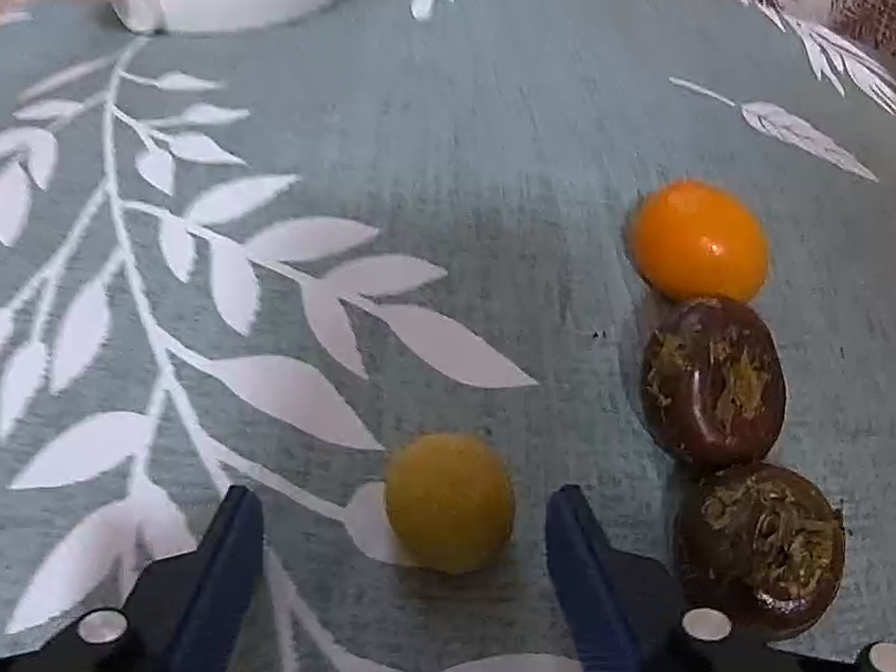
If a sheet were pulled sideways across the picture so it covered the small yellow-green fruit at 449,502 before the dark brown fruit at 761,540, which side would it come from, right or left?
Answer:
Left.
Drawing a vertical line through the small yellow-green fruit at 449,502, how many of the dark brown fruit at 761,540 and the small yellow-green fruit at 449,502 lie strictly to its right in the picture: one or none?
Answer:
One.
